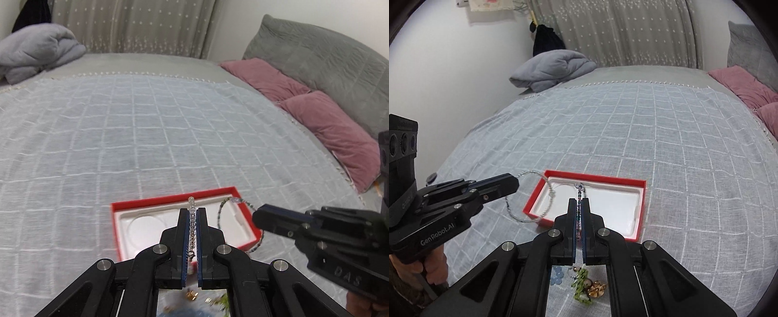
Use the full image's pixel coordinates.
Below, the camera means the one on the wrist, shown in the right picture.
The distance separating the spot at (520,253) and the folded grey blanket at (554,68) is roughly 112.5 cm.
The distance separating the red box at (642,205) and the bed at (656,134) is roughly 24.0 cm.
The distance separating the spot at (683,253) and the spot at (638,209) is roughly 10.7 cm.
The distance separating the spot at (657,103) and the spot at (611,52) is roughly 180.0 cm.
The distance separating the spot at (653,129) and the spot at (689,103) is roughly 27.9 cm.
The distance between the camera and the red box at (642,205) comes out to 19.9 cm.
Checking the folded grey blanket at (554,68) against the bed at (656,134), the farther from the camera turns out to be the folded grey blanket.
